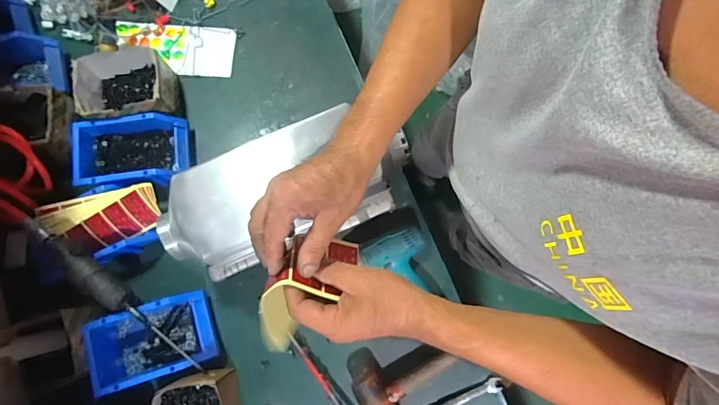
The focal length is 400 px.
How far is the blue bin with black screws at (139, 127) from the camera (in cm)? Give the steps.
Edge pixels: (71, 150), (193, 150)
True size ≈ 22.0 cm
Size in pixels = 193 − 71 = 122 px
Distance = focal length × true size / size in pixels = 400 × 22.0 / 122 = 72.1 cm
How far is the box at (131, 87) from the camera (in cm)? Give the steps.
Edge pixels: (72, 85), (178, 79)
True size ≈ 19.5 cm
Size in pixels = √((178 − 72)² + (85 − 79)²) = 106 px
Distance = focal length × true size / size in pixels = 400 × 19.5 / 106 = 73.6 cm
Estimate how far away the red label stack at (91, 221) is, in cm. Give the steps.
Edge pixels: (41, 223), (156, 196)
True size ≈ 20.0 cm
Size in pixels = √((156 − 41)² + (223 − 196)²) = 118 px
Distance = focal length × true size / size in pixels = 400 × 20.0 / 118 = 67.8 cm
